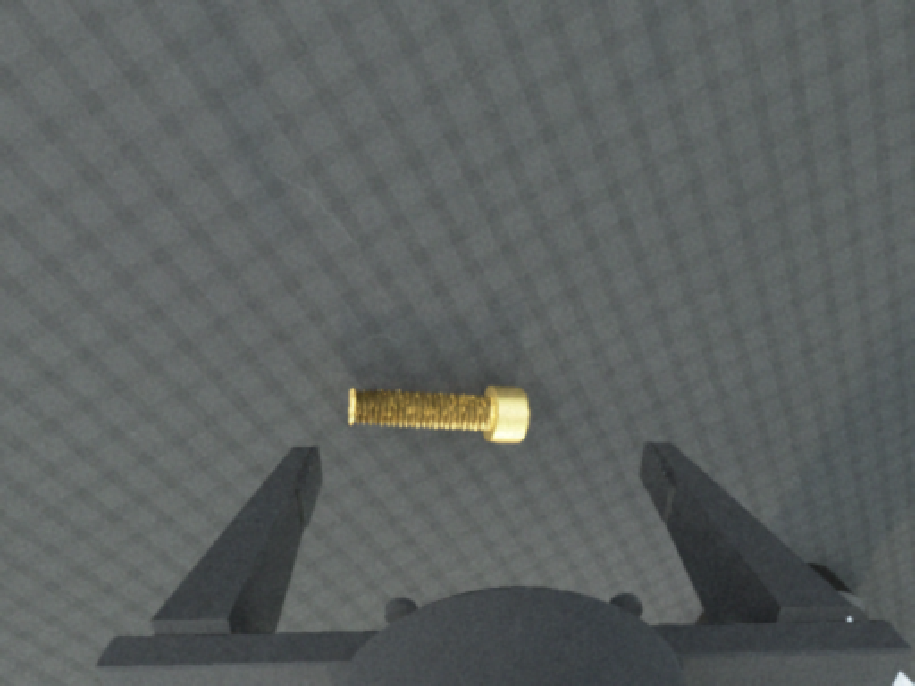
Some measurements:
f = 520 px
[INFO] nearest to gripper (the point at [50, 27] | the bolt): the bolt
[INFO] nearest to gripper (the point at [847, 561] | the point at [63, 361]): the point at [63, 361]
